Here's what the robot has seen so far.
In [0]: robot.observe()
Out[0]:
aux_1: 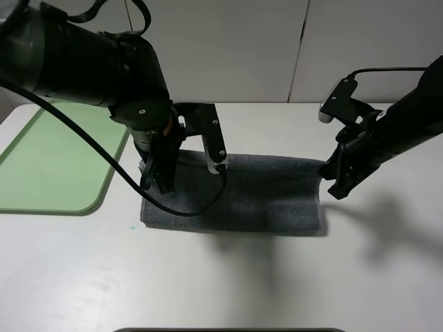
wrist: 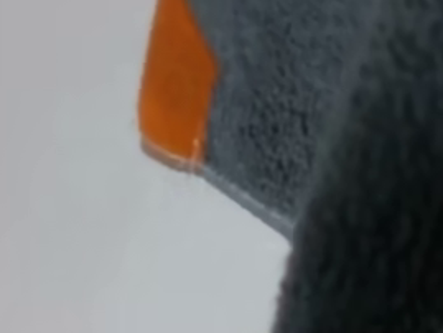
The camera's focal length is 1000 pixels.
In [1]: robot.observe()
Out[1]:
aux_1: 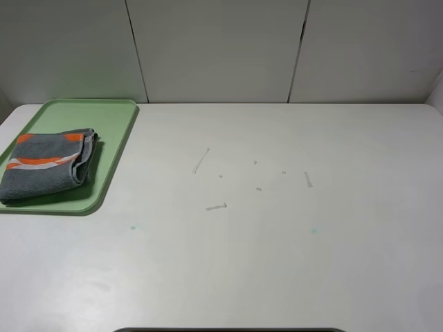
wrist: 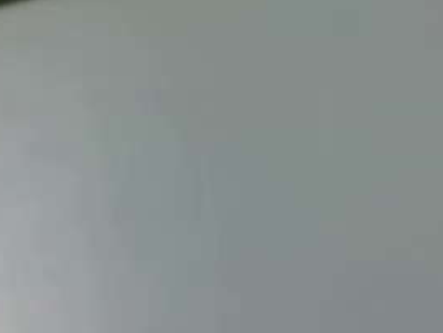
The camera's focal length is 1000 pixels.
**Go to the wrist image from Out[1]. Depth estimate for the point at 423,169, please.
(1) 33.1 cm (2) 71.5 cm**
1

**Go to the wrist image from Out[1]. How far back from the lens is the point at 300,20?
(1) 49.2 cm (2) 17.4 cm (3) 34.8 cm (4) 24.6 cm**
3

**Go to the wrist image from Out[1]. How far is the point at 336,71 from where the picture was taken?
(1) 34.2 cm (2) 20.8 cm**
1

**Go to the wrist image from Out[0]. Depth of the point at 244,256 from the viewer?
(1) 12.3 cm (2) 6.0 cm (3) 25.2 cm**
3

